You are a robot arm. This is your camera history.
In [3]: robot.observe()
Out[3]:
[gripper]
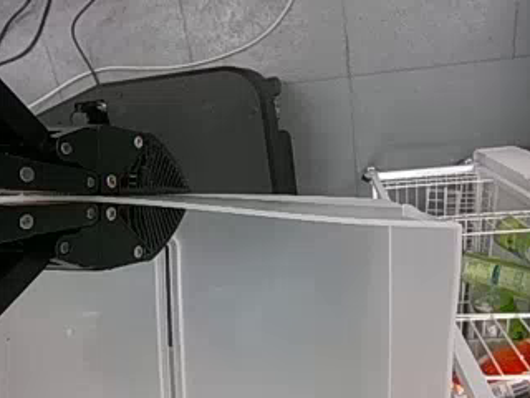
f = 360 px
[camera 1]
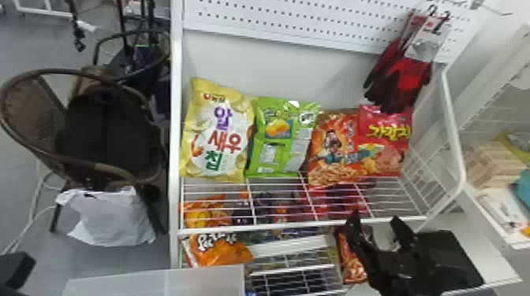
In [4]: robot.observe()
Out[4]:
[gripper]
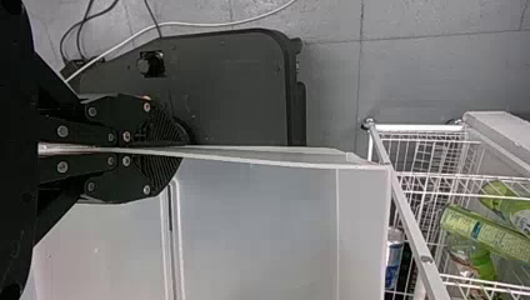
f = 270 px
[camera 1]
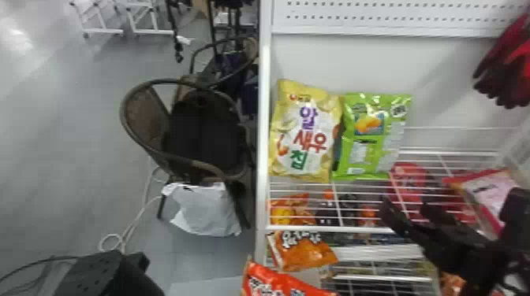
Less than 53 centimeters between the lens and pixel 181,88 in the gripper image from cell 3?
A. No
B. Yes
A
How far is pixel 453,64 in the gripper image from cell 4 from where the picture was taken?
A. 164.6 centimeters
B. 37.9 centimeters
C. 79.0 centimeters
C
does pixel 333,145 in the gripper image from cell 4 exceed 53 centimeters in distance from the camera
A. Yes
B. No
A
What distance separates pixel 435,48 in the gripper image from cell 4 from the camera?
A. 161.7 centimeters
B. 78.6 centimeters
B
